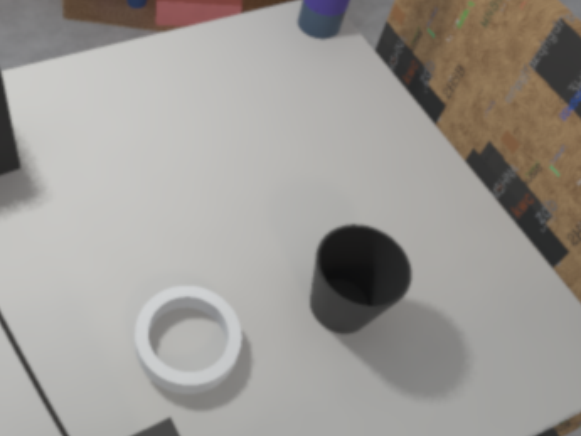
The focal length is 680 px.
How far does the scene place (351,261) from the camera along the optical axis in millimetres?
703

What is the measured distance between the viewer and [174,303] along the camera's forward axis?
0.66m

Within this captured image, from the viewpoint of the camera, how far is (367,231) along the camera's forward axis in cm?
67.0

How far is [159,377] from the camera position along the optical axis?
60.9 cm

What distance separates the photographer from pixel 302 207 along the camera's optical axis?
0.77 meters

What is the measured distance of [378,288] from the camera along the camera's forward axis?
0.70 m

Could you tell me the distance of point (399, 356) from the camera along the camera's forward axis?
694 millimetres

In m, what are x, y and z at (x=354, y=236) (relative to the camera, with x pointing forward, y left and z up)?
(0.676, -0.060, -0.018)

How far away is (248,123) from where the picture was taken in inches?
32.44

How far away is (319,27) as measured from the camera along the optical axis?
0.92 meters
